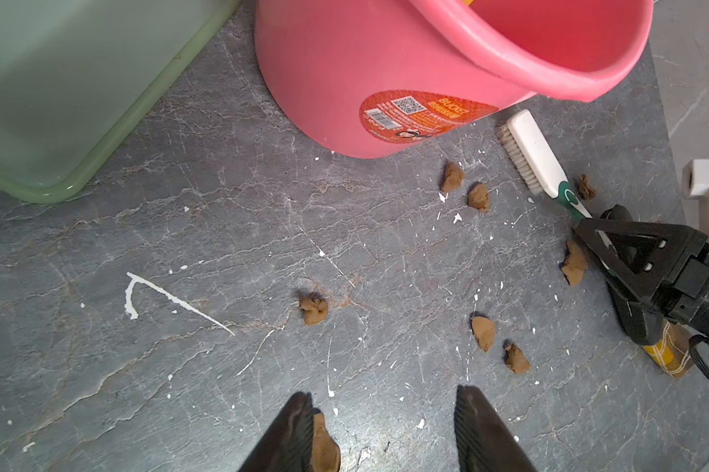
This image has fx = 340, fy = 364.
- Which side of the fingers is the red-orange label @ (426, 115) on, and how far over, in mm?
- right by 22 millimeters
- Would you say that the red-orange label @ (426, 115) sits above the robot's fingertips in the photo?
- yes
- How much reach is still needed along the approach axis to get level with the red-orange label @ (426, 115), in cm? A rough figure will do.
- 12 centimeters
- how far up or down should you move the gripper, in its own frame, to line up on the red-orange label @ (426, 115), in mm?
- up by 52 millimeters
